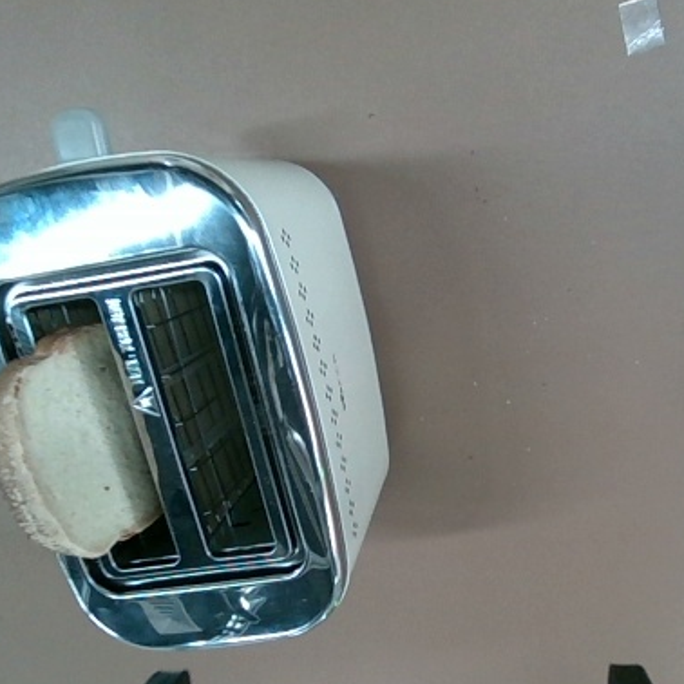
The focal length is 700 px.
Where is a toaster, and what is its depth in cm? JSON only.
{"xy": [281, 357], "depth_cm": 32.1}
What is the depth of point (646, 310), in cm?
48.7
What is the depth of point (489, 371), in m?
0.508
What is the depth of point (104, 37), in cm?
44.9
